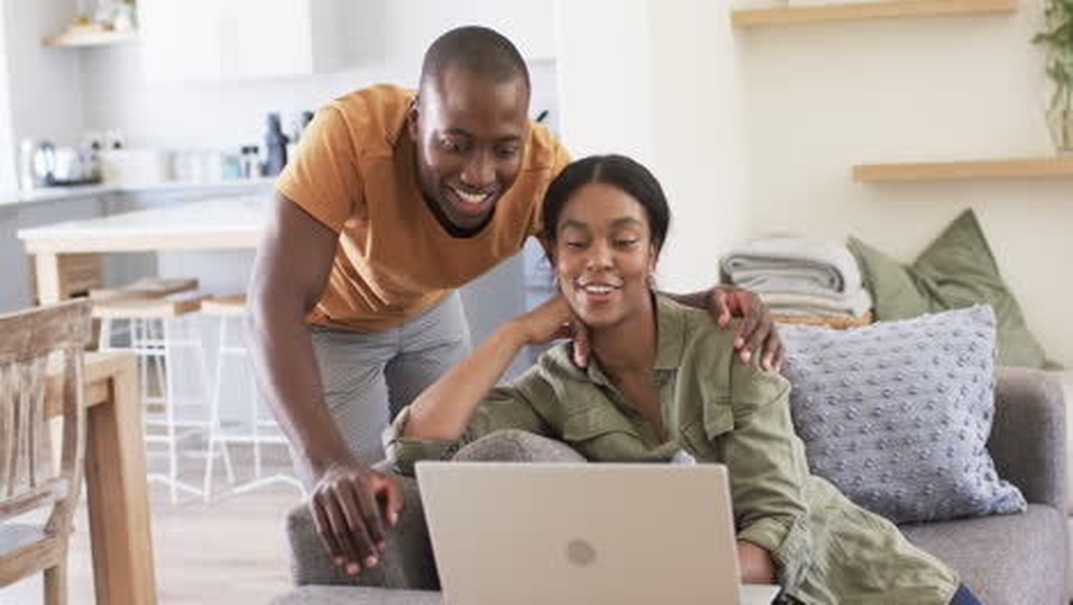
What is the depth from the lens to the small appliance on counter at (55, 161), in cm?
729.3
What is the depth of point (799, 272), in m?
3.861
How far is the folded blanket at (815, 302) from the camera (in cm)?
377.9
